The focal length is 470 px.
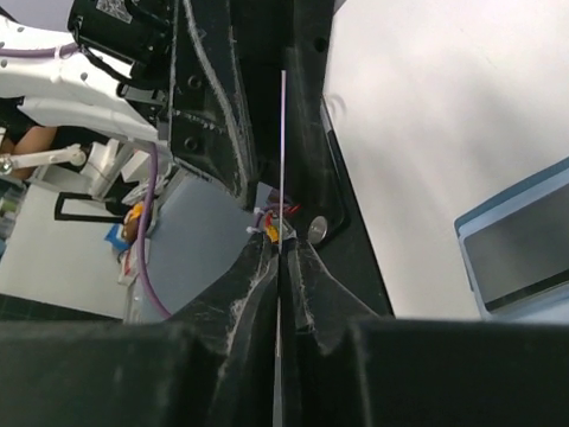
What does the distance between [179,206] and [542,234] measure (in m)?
0.642

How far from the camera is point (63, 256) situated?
2.041 meters

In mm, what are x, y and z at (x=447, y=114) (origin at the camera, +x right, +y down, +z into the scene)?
(137, -83, 382)

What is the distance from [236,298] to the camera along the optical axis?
3.53 inches

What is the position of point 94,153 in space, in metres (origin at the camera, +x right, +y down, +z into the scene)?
(-0.539, -0.172, 1.326)

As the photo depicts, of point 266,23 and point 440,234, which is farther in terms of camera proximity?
point 440,234

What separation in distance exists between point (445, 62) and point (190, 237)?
1.557 feet

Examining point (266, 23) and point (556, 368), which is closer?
point (556, 368)

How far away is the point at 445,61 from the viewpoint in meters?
0.404

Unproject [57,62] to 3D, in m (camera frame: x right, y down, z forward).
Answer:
(-0.180, -0.120, 0.364)

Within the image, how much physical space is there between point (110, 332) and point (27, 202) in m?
2.346

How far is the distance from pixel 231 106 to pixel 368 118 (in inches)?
12.74

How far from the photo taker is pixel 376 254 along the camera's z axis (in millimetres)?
399

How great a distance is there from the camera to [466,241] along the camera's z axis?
32.0cm

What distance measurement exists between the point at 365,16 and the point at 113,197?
0.990 m

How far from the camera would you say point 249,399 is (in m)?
0.052

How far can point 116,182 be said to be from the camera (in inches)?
50.47

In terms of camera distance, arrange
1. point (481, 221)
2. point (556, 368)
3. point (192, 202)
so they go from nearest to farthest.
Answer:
point (556, 368) < point (481, 221) < point (192, 202)

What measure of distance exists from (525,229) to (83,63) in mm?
341

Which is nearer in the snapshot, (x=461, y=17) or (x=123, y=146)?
(x=461, y=17)

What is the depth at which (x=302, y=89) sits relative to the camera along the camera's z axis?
0.181 m

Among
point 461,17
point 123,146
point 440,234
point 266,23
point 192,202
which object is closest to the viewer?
point 266,23

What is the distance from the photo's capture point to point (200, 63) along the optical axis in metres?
0.178
